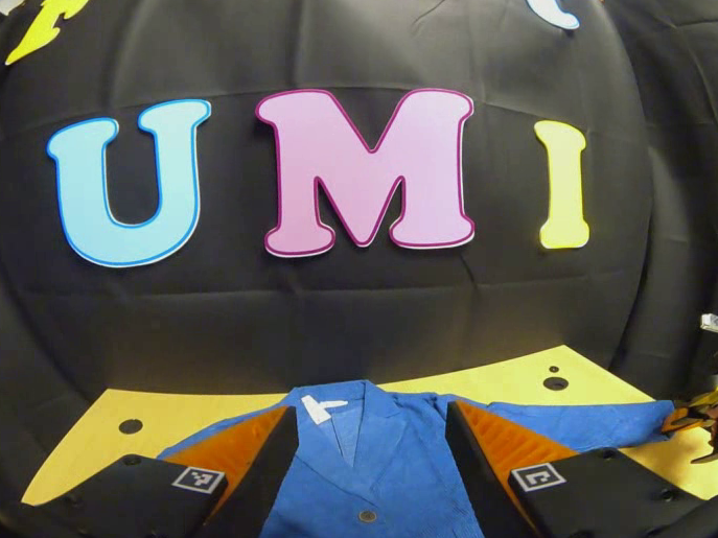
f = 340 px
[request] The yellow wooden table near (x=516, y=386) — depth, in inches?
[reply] 23.3
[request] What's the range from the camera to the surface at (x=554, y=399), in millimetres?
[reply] 531
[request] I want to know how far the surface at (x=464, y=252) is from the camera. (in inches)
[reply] 22.7
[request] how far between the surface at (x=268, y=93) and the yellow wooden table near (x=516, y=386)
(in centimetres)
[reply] 76.8
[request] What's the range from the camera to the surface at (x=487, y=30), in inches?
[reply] 18.1
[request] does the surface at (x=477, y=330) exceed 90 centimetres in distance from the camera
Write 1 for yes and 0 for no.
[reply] 0
